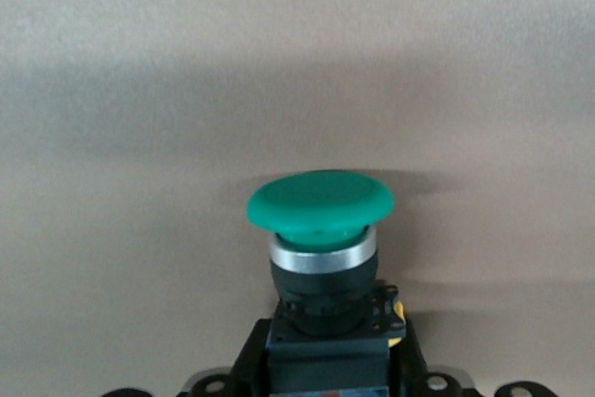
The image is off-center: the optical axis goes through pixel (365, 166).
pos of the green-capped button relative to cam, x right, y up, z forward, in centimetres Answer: -1.1, -1.0, 11.0
